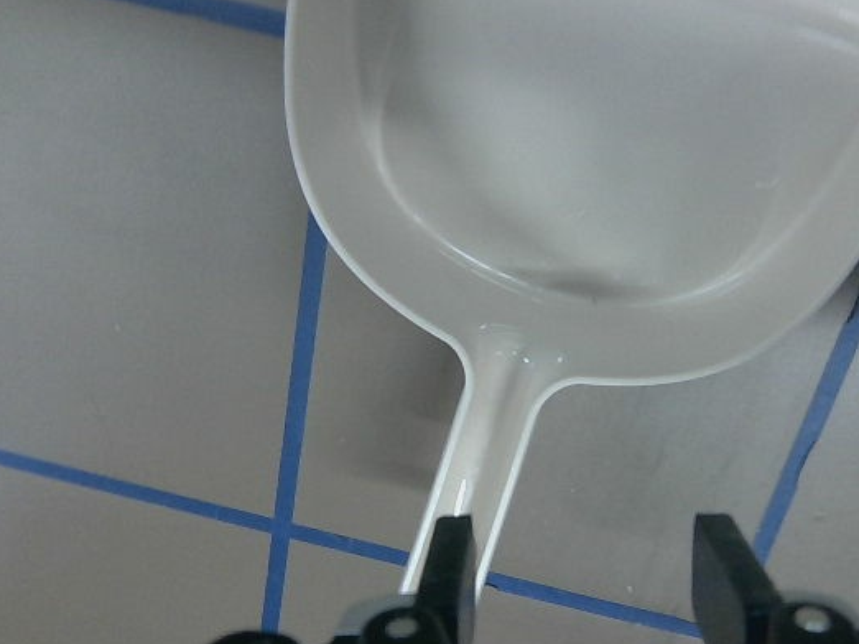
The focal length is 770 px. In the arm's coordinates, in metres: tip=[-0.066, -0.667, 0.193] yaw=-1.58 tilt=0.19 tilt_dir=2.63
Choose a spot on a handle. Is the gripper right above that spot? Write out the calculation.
Handle: at (512, 379)
Spot straight below the gripper: (605, 295)
Offset right in the picture ≈ -0.034 m
Offset up in the picture ≈ -0.017 m
Picture right, in the arm's axes = (cos(yaw), sin(yaw)) = (cos(-1.58), sin(-1.58)) = (-0.009, -1.000)
Picture up, in the arm's axes = (-sin(yaw), cos(yaw)) = (1.000, -0.009)
Move = offset right · picture right + offset up · picture up = -0.034 · (-0.009, -1.000) + (-0.017) · (1.000, -0.009) = (-0.017, 0.034) m
Goal = tip + move = (-0.066, -0.667) + (-0.017, 0.034) = (-0.083, -0.633) m
Distance to move = √((-0.017)² + 0.034²) = 0.038 m
Lined up (within 0.02 m)? 0.038 ≥ 0.02, so no
